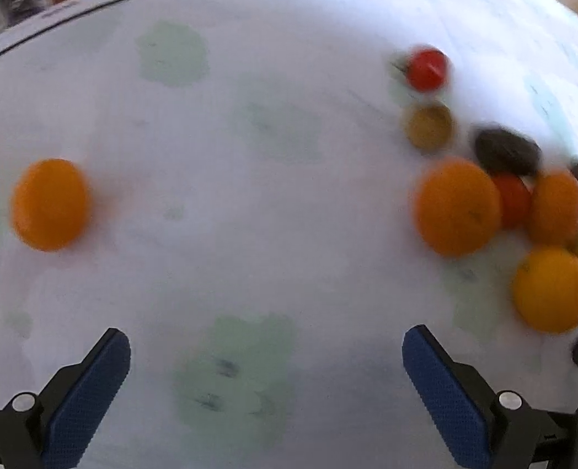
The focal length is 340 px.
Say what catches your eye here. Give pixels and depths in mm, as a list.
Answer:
- red tomato (428, 68): 161 mm

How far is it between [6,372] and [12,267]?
0.051 m

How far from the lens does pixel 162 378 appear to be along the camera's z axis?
0.112m

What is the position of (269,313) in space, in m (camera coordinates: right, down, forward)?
(-0.007, 0.030, 0.125)

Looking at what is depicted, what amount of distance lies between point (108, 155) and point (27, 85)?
11.7 cm

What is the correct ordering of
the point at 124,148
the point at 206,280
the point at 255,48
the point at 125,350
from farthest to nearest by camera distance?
1. the point at 255,48
2. the point at 124,148
3. the point at 206,280
4. the point at 125,350

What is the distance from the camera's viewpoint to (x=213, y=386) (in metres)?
0.113

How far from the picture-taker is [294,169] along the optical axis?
15.0 cm

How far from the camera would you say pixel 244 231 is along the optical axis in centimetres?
13.7

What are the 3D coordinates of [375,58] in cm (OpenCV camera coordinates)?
(5.5, -10.9, 18.6)

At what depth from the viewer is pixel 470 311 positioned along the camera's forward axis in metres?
0.130

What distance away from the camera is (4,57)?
184 mm

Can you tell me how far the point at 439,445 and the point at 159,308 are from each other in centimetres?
12.6

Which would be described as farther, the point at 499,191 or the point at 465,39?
the point at 465,39

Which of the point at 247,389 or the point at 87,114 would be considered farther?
the point at 87,114

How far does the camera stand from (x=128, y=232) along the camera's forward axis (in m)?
0.133

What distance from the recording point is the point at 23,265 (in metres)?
0.123

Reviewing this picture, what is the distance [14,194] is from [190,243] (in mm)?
79
